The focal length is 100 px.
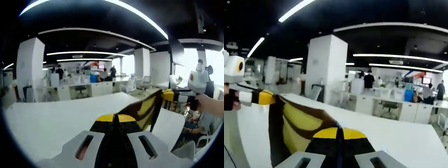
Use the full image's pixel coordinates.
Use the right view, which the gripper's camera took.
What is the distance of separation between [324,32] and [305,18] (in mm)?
872

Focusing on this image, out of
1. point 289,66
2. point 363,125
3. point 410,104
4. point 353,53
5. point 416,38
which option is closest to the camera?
point 363,125

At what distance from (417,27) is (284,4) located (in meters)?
3.590

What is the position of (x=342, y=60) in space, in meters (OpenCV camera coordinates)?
(0.235, -0.874, 3.678)

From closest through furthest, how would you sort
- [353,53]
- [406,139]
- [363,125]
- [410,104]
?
1. [406,139]
2. [363,125]
3. [410,104]
4. [353,53]

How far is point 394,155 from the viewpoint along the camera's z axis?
40.3 cm

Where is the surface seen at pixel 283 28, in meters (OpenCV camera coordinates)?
(-1.922, -1.993, 2.898)

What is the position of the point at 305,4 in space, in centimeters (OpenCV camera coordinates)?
(-63.4, -159.8, 152.8)

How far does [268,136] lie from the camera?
0.489m

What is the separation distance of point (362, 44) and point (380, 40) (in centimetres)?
89.5

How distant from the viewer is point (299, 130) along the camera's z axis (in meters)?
0.166

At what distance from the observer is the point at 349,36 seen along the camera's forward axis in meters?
3.342

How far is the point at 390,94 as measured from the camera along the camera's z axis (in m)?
2.188

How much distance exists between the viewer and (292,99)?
1.543m

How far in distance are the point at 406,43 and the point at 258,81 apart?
8373mm

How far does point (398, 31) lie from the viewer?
2.312 meters

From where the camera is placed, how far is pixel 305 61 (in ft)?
12.540

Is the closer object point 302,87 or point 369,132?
point 369,132

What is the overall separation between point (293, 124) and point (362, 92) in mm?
2875

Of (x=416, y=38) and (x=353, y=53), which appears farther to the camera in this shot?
(x=353, y=53)

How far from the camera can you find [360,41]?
3.757 meters

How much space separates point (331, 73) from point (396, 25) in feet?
8.146
